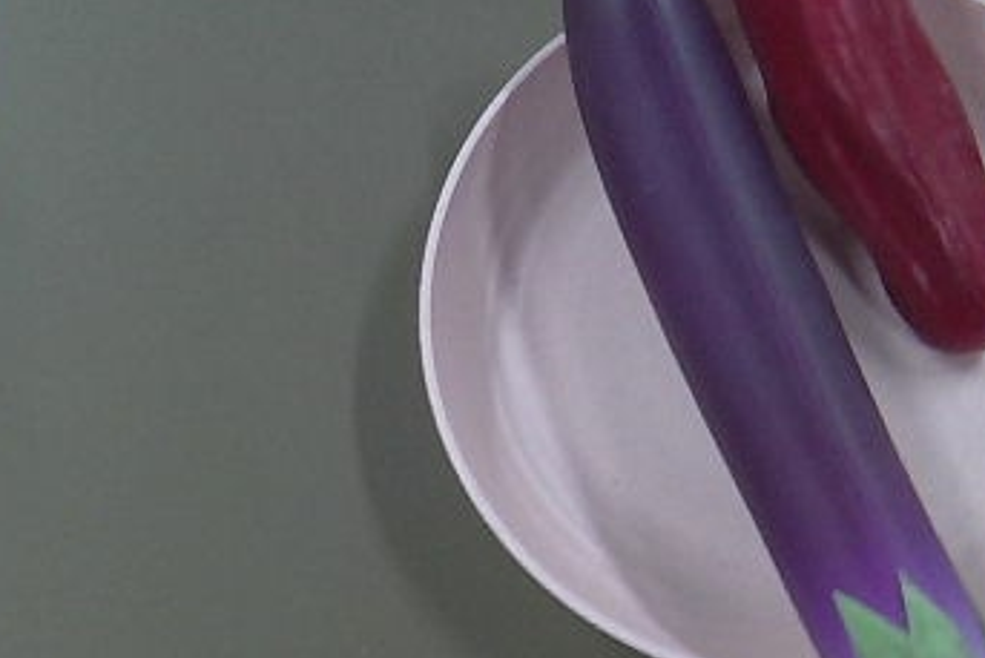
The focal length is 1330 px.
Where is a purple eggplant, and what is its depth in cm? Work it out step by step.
Pixel: (693, 185)
Opposite edges: (714, 439), (861, 374)
Size in the image = sqrt((861 - 714)^2 + (439 - 374)^2) = 161 px
True size ≈ 3.8 cm
Depth = focal length * true size / size in the image = 1330 * 3.8 / 161 = 31.4 cm
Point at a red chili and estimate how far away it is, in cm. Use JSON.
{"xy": [865, 104], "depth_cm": 33.3}
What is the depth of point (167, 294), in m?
0.40
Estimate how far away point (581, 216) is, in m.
0.38
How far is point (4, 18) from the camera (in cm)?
42.1
